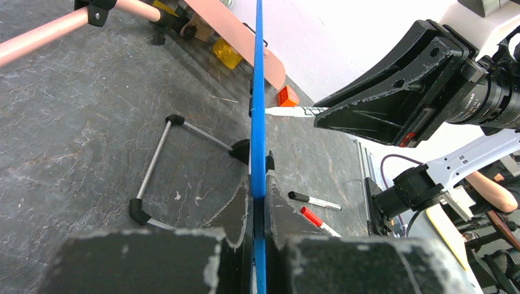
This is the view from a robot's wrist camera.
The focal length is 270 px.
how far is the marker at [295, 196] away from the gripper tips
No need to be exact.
0.29 m

